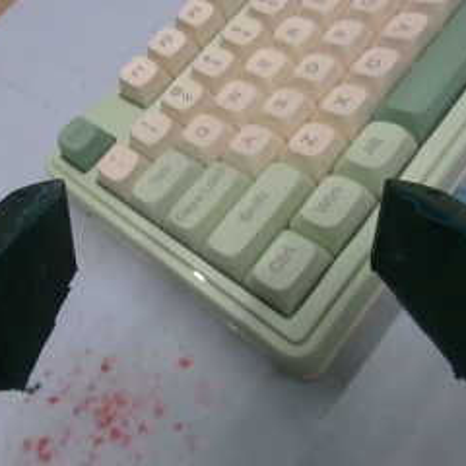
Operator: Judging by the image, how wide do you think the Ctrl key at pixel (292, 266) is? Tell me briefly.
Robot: In reality, the Ctrl key at pixel (292, 266) is 17 mm wide.
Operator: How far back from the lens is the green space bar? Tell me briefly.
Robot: The green space bar lies at roughly 134 mm from the camera.
